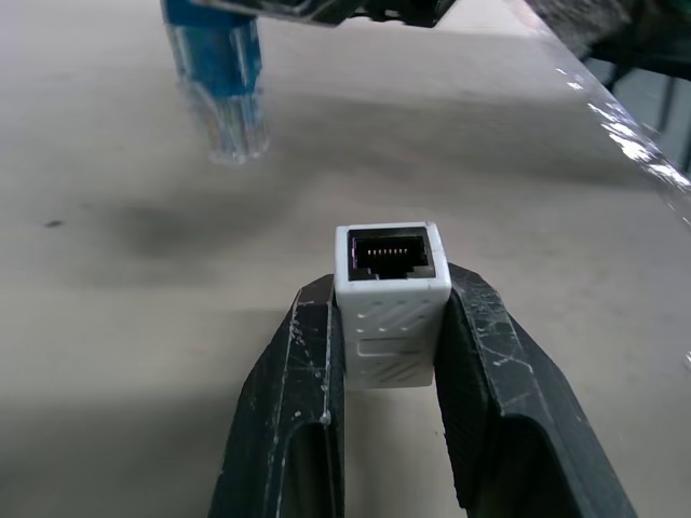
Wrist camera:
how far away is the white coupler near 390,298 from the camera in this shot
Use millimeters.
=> 77 millimeters or so.
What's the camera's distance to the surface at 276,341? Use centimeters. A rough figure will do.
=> Its depth is about 7 centimeters.
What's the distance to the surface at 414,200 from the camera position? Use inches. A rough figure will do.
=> I'd estimate 6 inches.
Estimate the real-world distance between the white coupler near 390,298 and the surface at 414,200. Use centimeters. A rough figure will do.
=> My estimate is 8 centimeters.
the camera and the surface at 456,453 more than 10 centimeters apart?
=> No
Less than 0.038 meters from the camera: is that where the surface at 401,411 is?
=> No
